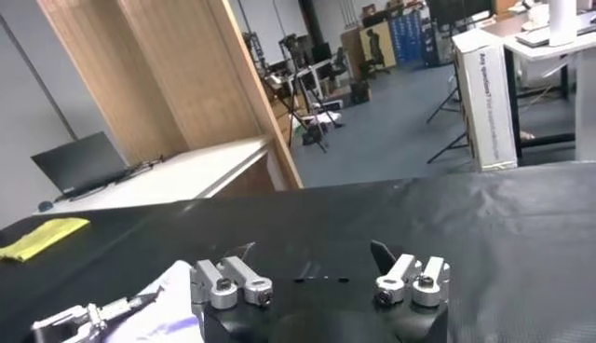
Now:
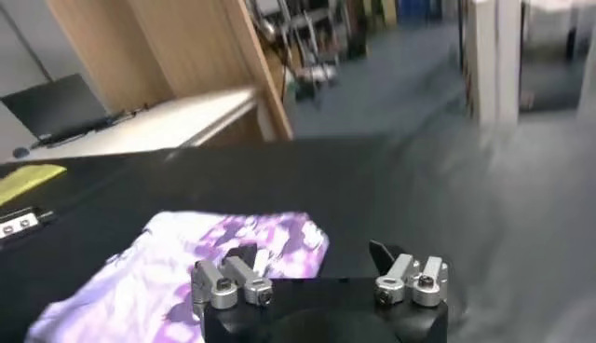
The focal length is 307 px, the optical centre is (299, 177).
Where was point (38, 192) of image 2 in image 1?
[63, 245]
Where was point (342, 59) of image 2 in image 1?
[346, 102]
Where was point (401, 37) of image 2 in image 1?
[401, 82]
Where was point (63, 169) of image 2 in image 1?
[87, 221]
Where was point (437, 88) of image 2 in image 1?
[439, 128]
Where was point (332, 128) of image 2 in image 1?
[340, 171]
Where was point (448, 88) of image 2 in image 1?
[449, 128]
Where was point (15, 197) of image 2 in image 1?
[41, 250]
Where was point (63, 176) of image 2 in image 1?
[86, 229]
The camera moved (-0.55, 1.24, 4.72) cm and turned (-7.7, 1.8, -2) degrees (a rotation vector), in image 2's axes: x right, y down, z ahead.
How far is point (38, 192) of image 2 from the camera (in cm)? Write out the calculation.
Match in image 1: (63, 245)
Lens distortion: small
Without the rotation = (63, 245) rotated by (7.7, -1.8, 2) degrees = (50, 195)
Disparity in x = 50 - 38 = 12 px
Pixels from centre = 50 - 299 = -249 px
Depth = (focal length × move right - pixels from centre × move ahead) / disparity = (307 × (-0.55) - (-249) × 4.72) / 12 = (-168.85 - (-1175.28)) / 12 = 1006.43 / 12 = 83.9 cm
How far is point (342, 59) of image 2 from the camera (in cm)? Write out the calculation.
Match in image 1: (346, 102)
Lens distortion: small
Without the rotation = (346, 102) rotated by (7.7, -1.8, 2) degrees = (341, 59)
Disparity in x = 341 - 342 = -1 px, too small to triangulate
Depth ≈ 371.1 cm
